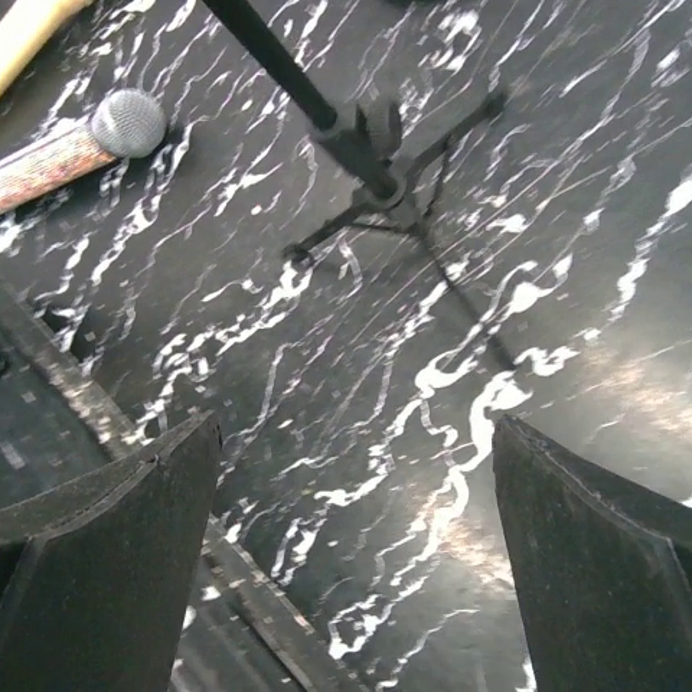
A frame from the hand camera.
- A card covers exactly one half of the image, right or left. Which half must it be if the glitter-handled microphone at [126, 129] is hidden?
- left
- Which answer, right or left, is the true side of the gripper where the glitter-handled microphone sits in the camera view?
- left
